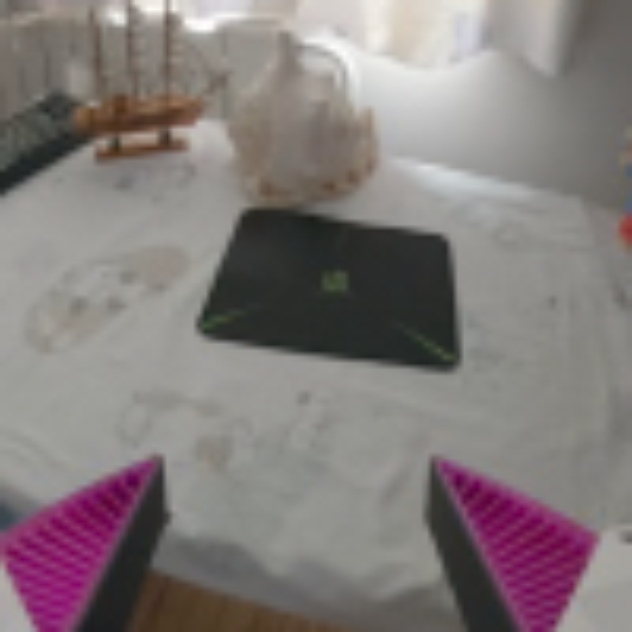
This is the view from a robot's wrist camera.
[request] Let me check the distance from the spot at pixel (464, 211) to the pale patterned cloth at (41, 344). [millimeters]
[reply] 531 millimeters
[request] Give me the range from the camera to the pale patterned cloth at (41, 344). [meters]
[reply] 0.485 meters
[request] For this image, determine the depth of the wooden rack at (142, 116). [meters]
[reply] 0.682 meters
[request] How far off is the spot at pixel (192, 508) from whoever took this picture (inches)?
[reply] 15.6 inches
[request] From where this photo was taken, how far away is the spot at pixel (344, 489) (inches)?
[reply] 16.5 inches
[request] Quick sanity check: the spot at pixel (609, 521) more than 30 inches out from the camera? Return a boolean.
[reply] False
